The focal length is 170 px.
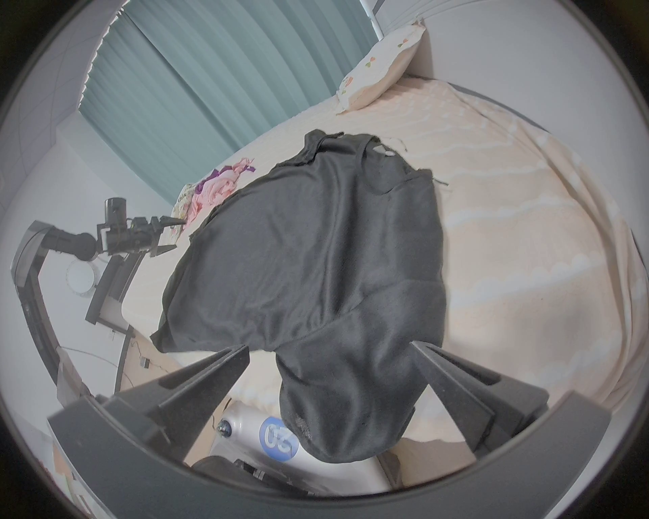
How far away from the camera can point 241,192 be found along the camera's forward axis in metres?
0.460

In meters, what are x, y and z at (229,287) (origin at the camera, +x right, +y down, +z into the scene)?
(-0.151, 0.043, 0.257)

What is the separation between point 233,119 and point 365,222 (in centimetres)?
189.4

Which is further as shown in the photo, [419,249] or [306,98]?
[306,98]

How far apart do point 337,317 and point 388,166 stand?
0.739ft

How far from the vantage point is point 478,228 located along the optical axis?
0.129 metres

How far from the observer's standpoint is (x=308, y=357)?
0.430ft

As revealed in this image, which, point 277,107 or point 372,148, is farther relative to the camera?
point 277,107

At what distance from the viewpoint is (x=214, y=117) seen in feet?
4.000

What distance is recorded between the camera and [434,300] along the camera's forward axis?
10.8 centimetres

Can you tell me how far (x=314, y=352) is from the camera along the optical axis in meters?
0.132

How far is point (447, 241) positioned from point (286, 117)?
1752 millimetres

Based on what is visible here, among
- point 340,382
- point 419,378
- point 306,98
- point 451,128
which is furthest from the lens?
point 306,98

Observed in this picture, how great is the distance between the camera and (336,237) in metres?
0.187

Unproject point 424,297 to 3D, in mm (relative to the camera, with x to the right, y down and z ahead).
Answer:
(67, 25, 107)

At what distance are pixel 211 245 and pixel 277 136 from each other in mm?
706

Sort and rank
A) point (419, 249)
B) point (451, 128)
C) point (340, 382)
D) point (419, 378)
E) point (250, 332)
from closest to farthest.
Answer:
point (419, 378) → point (340, 382) → point (419, 249) → point (250, 332) → point (451, 128)

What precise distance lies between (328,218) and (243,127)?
1.821 meters

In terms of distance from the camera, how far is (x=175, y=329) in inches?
10.92

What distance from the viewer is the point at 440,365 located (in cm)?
6.2

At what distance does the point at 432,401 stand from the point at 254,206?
428mm

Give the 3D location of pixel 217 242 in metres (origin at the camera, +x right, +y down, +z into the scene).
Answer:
(-0.247, -0.041, 0.367)

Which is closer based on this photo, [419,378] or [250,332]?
[419,378]
